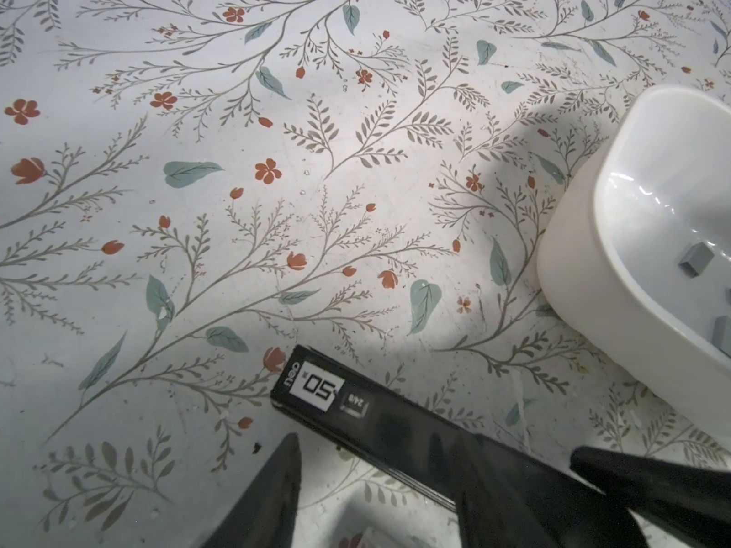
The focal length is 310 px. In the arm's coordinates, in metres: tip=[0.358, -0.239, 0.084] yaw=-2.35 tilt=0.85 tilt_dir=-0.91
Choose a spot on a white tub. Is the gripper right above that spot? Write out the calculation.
White tub: pixel (691, 177)
Spot straight below the gripper: (363, 442)
Offset right in the picture ~ 0.237 m
Offset up in the picture ~ 0.154 m
Picture right, in the arm's axes = (cos(yaw), sin(yaw)) = (cos(-2.35), sin(-2.35)) = (-0.703, -0.711)
Picture up, in the arm's axes = (-sin(yaw), cos(yaw)) = (0.711, -0.703)
Move = offset right * picture right + offset up * picture up = 0.237 * (-0.703, -0.711) + 0.154 * (0.711, -0.703) = (-0.057, -0.277) m
New position = tip + move = (0.358, -0.239) + (-0.057, -0.277) = (0.301, -0.516) m
Length of the move = sqrt((-0.057)**2 + (-0.277)**2) = 0.283 m
Lined up (within 0.02 m)? 0.283 >= 0.02, so no
